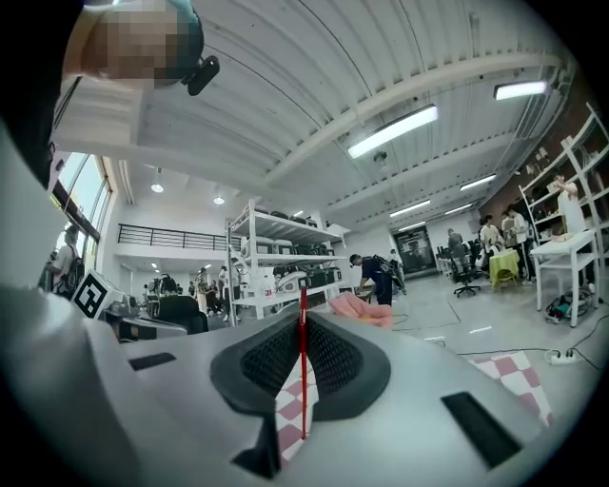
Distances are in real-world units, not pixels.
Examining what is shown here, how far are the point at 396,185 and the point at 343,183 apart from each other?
1222mm

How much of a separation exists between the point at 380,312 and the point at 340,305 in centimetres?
57.7

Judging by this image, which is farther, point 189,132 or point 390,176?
point 390,176

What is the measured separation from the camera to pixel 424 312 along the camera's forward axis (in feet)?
7.24

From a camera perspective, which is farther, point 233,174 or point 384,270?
point 384,270

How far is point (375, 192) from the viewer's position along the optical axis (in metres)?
2.97

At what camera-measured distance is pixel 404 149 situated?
191.7 cm

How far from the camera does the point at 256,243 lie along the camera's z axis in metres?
1.52

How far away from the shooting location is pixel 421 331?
162.7 cm

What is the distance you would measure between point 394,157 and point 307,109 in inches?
70.68

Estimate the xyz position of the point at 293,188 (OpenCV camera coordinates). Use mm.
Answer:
(-212, -1100, 2828)

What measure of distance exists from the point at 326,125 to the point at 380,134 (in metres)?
0.66

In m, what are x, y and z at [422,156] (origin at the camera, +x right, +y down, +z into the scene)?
(2.285, -1.654, 2.036)

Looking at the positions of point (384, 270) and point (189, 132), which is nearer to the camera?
point (189, 132)

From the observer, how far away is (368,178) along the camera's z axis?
2734mm

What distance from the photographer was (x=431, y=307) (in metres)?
2.27

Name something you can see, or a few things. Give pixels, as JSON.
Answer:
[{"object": "star stick", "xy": [304, 380]}]

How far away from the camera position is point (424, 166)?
2.22m
